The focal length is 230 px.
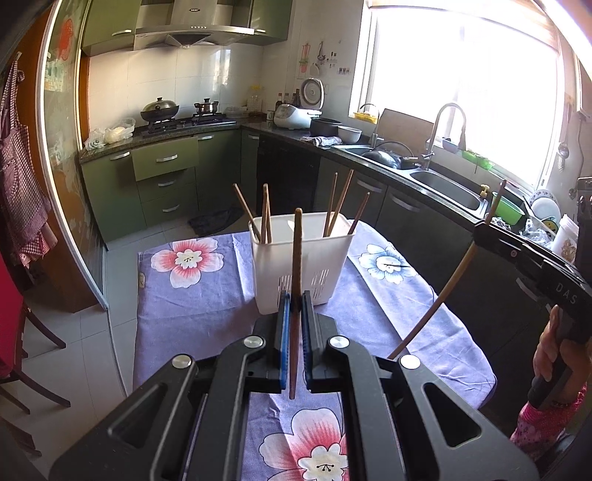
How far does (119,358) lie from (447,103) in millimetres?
2086

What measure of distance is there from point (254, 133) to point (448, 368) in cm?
166.4

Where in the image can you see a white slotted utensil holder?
[302,259]

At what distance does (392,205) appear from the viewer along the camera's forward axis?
33.88 inches

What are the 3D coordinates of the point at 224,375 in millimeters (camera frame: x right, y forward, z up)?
(-22, 61, -42)

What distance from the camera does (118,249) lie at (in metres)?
1.42

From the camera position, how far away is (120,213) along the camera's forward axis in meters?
1.32

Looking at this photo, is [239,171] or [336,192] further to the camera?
[239,171]

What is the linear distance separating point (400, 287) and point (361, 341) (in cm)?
17.5

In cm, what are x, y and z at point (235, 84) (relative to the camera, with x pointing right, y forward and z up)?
(-58.8, 182.2, 157.4)

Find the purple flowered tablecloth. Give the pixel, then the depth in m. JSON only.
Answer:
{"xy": [192, 296], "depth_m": 0.382}

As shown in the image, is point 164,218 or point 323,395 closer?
point 323,395

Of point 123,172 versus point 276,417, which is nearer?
point 276,417

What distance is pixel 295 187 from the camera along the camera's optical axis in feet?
4.37

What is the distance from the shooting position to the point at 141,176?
1.21 meters

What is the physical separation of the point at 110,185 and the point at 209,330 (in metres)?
1.50

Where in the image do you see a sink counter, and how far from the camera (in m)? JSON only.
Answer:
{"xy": [444, 181], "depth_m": 0.987}

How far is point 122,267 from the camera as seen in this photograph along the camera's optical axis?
1294 mm

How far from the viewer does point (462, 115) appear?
703mm

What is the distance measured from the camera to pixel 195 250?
0.48 metres
